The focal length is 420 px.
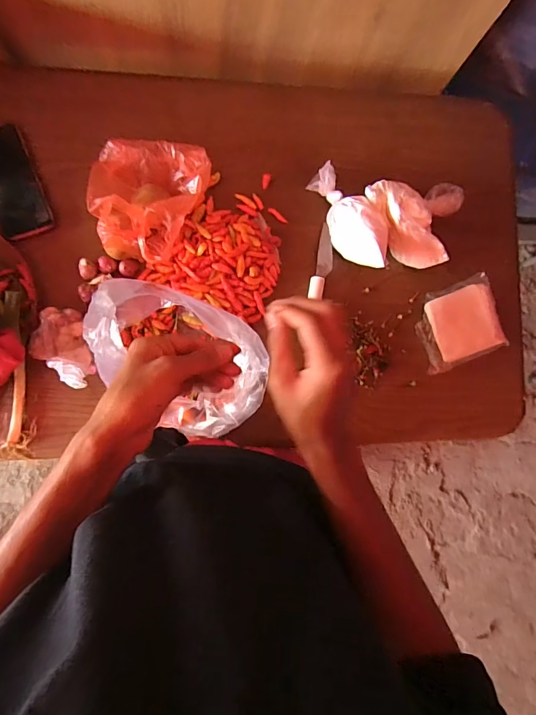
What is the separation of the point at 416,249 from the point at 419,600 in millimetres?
506

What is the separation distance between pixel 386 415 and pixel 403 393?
0.154ft

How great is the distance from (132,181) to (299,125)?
0.298 m

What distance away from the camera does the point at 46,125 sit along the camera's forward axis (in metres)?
0.637

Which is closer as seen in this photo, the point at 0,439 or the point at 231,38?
the point at 0,439

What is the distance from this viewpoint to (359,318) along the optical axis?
71.0 cm

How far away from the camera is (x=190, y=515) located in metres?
0.293

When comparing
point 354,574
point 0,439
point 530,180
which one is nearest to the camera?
point 354,574

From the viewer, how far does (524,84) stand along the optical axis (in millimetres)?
901

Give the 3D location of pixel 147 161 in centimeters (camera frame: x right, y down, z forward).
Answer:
(-18.2, -29.5, 63.7)

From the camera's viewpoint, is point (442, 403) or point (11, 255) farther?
point (442, 403)

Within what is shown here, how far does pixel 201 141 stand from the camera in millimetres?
689

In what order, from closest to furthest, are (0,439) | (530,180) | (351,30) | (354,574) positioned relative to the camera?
(354,574) < (0,439) < (351,30) < (530,180)

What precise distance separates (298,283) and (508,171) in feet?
1.380

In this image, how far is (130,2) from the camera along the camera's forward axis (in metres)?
0.636

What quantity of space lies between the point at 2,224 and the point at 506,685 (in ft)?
6.517

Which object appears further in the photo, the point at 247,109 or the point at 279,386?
the point at 247,109

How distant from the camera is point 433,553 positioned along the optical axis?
146.3 centimetres

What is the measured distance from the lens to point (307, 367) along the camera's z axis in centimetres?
33.9

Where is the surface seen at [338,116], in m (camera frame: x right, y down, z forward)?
(0.120, -0.411, 0.725)

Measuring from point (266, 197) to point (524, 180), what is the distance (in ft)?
3.309

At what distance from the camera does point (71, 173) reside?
65.1 centimetres

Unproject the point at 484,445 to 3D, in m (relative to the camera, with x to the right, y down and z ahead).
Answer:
(0.778, 0.318, 1.510)
